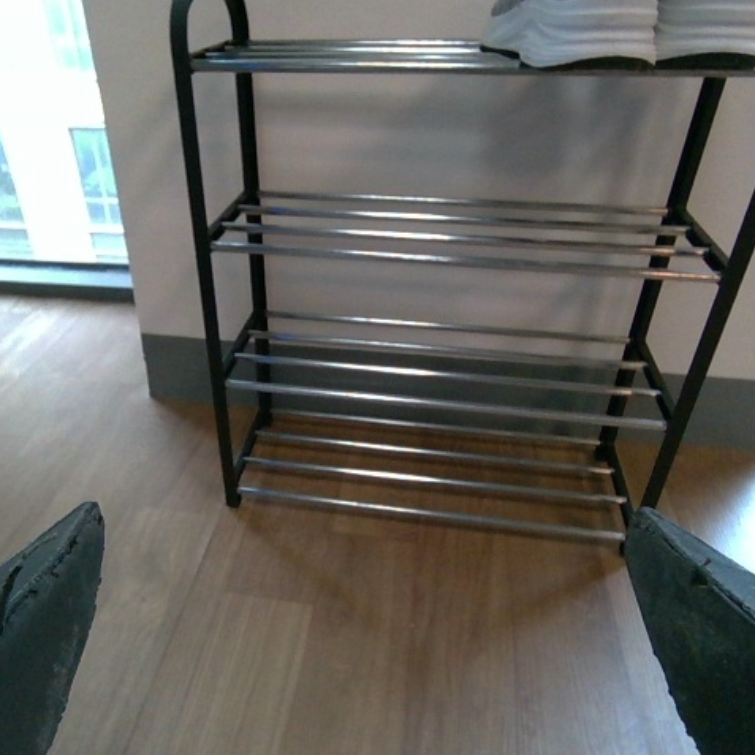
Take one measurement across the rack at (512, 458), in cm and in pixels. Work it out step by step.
Real size ≈ 50.3 cm
Opposite edges: (198, 268), (746, 268)
Size in pixels = 746 - 198 = 548 px
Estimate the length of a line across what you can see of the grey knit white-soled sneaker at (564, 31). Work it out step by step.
Real size ≈ 13.1 cm
Opposite edges: (486, 31), (654, 31)
Size in pixels = 654 - 486 = 168 px
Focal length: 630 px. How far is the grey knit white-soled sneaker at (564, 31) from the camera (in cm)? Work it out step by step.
Distance from the camera = focal length × real size / size in pixels = 630 × 13.1 / 168 = 49.1 cm
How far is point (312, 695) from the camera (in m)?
0.62
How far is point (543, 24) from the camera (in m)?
0.46
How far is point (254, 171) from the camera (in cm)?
77.5
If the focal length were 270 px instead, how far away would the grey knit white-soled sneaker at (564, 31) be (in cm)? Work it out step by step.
Distance from the camera = focal length × real size / size in pixels = 270 × 13.1 / 168 = 21.1 cm
